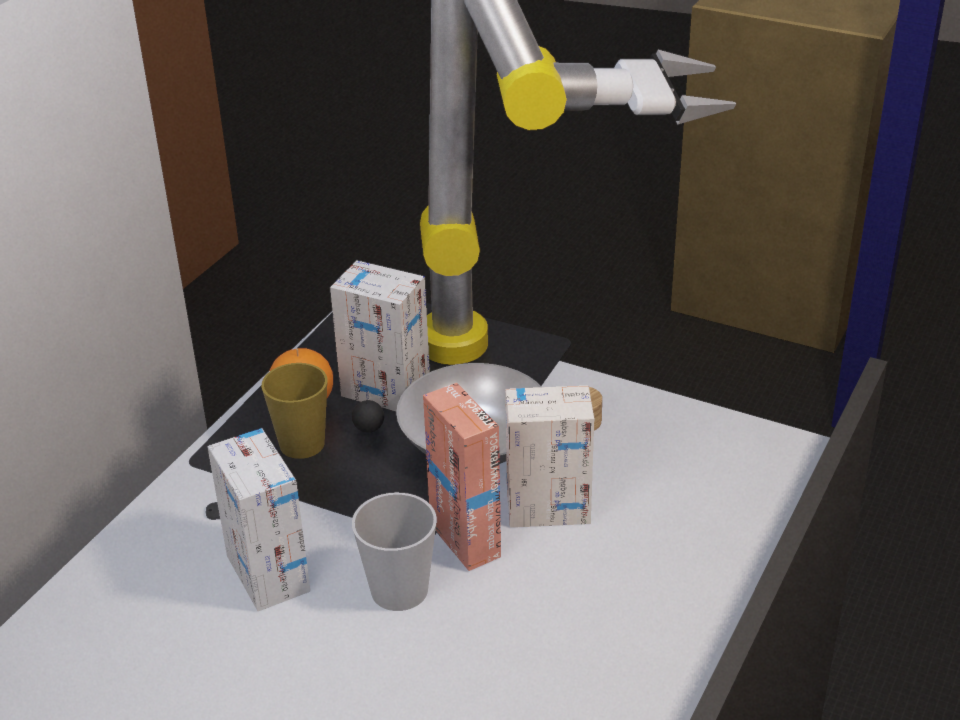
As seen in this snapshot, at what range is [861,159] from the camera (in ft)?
9.368

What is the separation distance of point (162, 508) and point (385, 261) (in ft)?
6.274

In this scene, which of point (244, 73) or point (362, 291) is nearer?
point (362, 291)

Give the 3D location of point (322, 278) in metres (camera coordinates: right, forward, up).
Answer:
(-0.383, 3.436, 0.198)

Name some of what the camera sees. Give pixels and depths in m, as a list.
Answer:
- box (549, 455): 1.530 m

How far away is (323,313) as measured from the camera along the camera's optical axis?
3.314 meters

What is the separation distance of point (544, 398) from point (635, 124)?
2.651 metres

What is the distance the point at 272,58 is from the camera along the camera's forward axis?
4.476 meters

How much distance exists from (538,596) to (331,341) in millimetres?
540

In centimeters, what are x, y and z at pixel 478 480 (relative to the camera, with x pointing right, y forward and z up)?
(-0.2, 146.7, -12.5)

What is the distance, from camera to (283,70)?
4.402 meters

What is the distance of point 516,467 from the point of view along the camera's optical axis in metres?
1.538

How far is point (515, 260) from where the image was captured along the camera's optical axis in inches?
137.11

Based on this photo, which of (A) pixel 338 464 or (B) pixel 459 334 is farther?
(B) pixel 459 334

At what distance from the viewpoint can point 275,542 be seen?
4.770 feet

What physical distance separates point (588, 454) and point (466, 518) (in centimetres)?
15.3

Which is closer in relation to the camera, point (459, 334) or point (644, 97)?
point (644, 97)

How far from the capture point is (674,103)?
1624 mm
